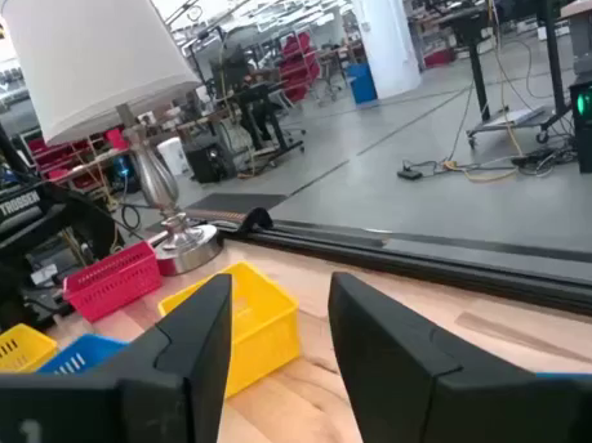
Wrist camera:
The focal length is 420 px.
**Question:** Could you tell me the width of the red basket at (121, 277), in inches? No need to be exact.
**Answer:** About 6 in.

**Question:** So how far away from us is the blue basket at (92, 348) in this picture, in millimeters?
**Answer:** About 446 mm.

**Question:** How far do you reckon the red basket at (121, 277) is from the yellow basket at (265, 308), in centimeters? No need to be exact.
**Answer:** About 30 cm.

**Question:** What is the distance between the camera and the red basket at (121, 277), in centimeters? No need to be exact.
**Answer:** About 66 cm.

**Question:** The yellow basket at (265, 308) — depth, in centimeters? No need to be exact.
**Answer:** About 44 cm.

